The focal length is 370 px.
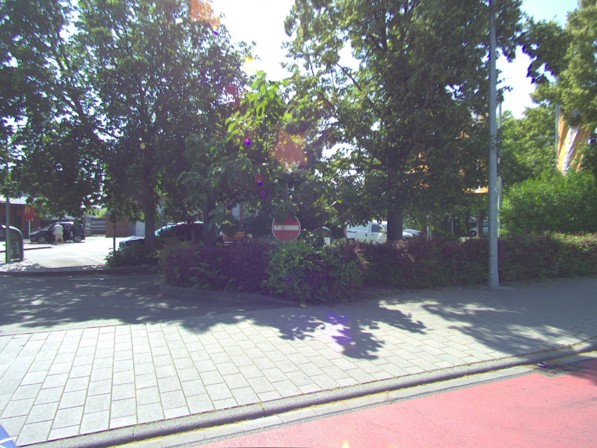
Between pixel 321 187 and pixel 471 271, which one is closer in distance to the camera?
pixel 321 187

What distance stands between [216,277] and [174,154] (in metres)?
6.47

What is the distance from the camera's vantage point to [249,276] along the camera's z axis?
6.91m

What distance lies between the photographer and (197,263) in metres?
7.50

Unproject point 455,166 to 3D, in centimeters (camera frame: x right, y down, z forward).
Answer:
(344, -124, 855)

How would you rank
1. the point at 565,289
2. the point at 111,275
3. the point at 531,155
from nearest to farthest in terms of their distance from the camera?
the point at 565,289, the point at 111,275, the point at 531,155

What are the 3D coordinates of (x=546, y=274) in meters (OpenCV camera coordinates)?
(5.77, 1.15, 9.20)

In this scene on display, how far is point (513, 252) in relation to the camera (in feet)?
28.0

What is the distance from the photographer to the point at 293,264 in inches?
255

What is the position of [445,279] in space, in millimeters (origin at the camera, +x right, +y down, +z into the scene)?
(2975, 1095, 7862)

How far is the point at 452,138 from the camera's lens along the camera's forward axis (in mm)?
8790

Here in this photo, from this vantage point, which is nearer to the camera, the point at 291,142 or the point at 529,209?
the point at 291,142

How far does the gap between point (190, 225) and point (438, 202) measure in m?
9.87

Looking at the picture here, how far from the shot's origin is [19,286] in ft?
30.0

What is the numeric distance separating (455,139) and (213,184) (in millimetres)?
5475

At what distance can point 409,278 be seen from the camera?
761 cm

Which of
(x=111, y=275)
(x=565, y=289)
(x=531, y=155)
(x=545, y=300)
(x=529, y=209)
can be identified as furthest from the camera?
(x=531, y=155)

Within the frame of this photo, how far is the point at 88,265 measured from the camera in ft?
48.6

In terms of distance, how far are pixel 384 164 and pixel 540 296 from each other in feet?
15.8

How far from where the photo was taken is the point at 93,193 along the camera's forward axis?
12.3 meters

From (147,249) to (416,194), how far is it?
9783 millimetres

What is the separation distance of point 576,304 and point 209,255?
6534mm
